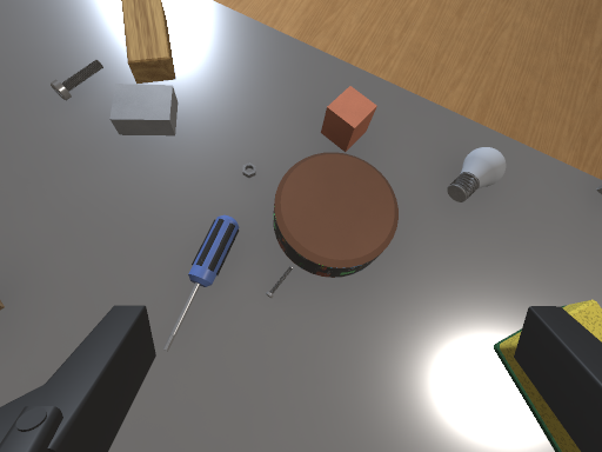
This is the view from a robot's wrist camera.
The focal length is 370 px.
the bolt at x=279, y=283 observed depth - 258 mm
distance camera to the block at x=347, y=118 - 278 mm
Euclidean the bolt at x=279, y=283–the nut at x=249, y=166 - 94 mm
camera-to-can at x=334, y=214 distance - 246 mm
direct distance the can at x=334, y=214–pixel x=329, y=193 - 16 mm
